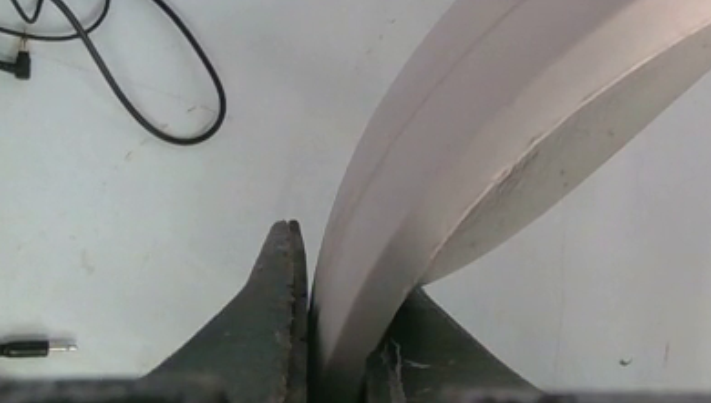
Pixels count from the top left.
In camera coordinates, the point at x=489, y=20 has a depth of 3.6 in.
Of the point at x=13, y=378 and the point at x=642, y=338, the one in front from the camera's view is the point at x=13, y=378.
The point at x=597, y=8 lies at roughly 3.1 in from the camera.
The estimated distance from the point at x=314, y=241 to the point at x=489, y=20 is 15.3 in.
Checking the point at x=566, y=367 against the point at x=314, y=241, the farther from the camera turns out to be the point at x=566, y=367.
